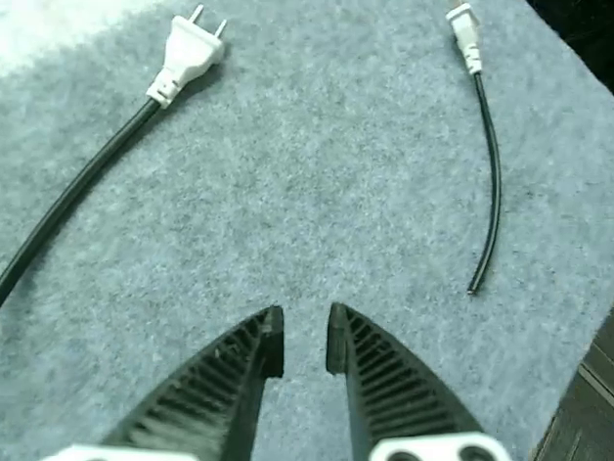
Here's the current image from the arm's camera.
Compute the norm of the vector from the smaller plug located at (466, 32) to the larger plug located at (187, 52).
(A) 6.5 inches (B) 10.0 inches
(A)

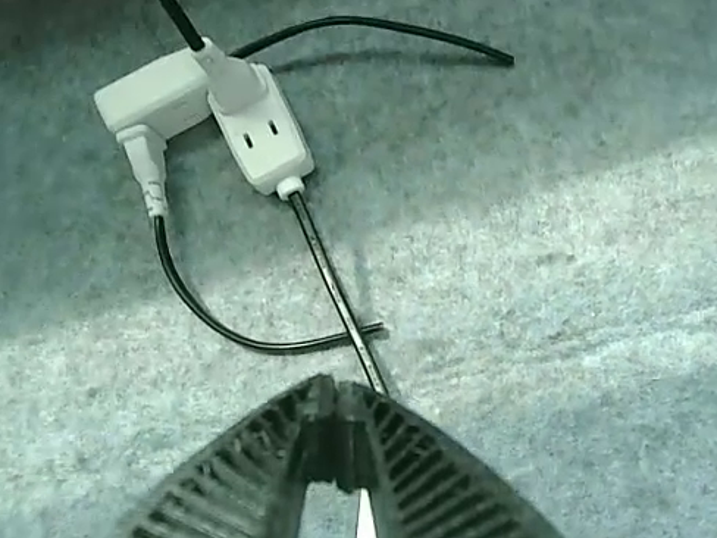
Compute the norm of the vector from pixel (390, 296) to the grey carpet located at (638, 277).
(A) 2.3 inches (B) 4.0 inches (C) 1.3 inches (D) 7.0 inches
(B)

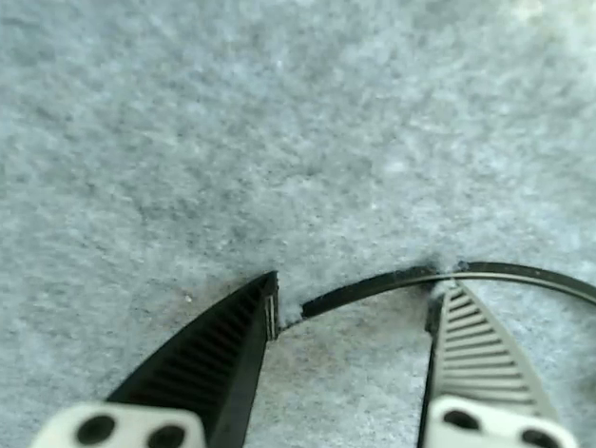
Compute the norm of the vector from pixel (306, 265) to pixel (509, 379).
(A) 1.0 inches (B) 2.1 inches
(B)

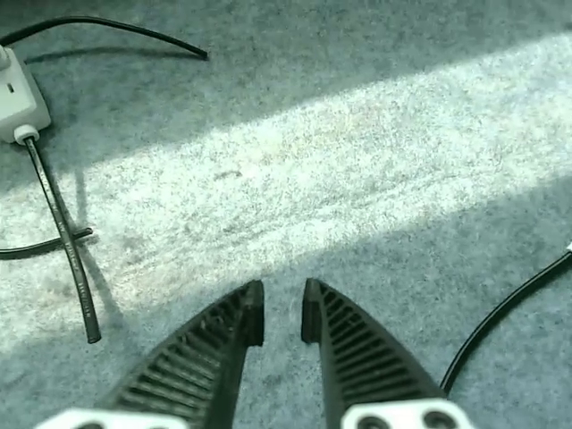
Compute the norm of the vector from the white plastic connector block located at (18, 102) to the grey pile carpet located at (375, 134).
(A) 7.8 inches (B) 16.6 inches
(A)

